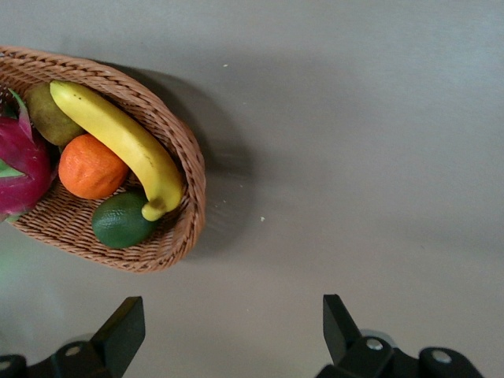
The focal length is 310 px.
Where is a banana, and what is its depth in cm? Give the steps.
Pixel: (88, 109)
Edge pixels: (77, 83), (174, 208)
Apparent size = √((174 - 77)² + (208 - 83)²) = 158 px
Actual size ≈ 16.6 cm
Distance from the camera = focal length × actual size / apparent size = 310 × 16.6 / 158 = 32.6 cm
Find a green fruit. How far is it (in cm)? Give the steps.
Pixel: (120, 224)
Edge pixels: (110, 197), (135, 244)
Apparent size = √((135 - 110)² + (244 - 197)²) = 53 px
Actual size ≈ 6.3 cm
Distance from the camera = focal length × actual size / apparent size = 310 × 6.3 / 53 = 36.8 cm
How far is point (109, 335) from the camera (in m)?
0.115
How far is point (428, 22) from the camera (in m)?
0.254
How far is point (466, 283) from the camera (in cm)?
33.3
